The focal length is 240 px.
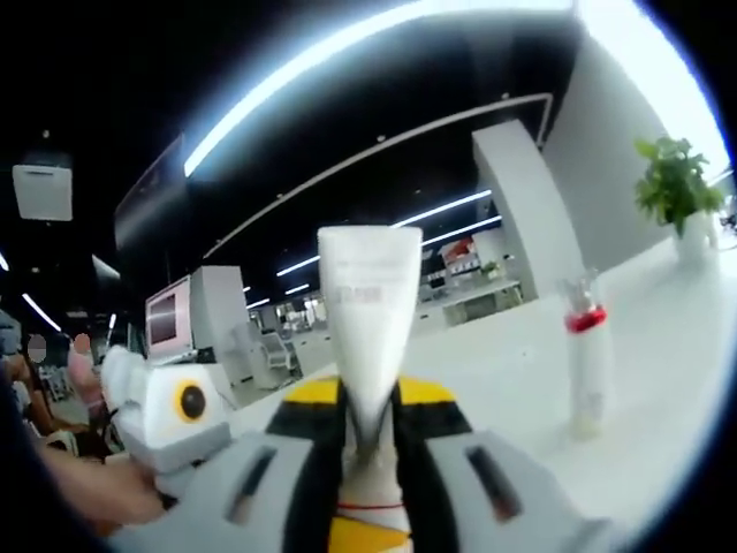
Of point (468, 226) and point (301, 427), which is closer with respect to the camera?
point (301, 427)

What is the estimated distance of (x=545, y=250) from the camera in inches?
80.69

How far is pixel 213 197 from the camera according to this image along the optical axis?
2655mm

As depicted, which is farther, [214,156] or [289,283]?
[289,283]

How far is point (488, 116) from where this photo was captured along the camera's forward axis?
2156mm

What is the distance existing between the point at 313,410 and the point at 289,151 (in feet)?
9.174

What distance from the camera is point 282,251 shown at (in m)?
4.911

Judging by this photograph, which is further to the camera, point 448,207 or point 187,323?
point 448,207

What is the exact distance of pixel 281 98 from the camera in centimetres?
163.5

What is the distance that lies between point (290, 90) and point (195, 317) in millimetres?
4491

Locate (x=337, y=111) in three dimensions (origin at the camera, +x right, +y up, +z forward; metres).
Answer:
(-0.282, 1.578, 1.965)

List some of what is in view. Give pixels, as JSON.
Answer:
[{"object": "plant", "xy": [681, 189]}]

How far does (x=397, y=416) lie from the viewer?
0.255 feet

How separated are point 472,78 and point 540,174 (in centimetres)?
127.4

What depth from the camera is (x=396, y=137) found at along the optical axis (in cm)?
238.9

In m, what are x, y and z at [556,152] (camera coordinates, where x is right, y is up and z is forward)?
(2.623, 1.669, 2.256)

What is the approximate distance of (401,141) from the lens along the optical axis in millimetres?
2438

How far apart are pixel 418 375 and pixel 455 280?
454.8cm
